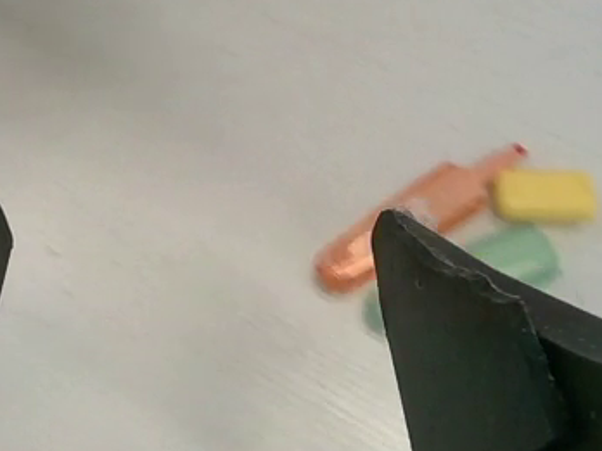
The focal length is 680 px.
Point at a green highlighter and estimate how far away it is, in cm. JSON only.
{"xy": [511, 256], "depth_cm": 29.5}
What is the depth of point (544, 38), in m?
0.355
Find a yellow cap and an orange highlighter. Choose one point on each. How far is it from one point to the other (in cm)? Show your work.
Yellow cap: at (544, 194), depth ≈ 30.1 cm
Orange highlighter: at (450, 194), depth ≈ 31.0 cm
Difference across the image ≈ 3.9 cm
Depth difference = 31.0 − 30.1 = 0.9 cm
Total distance = √(difference across the image² + depth difference²) = √(3.9² + 0.9²) = 4.0 cm
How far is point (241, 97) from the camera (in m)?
0.363
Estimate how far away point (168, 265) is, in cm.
32.5
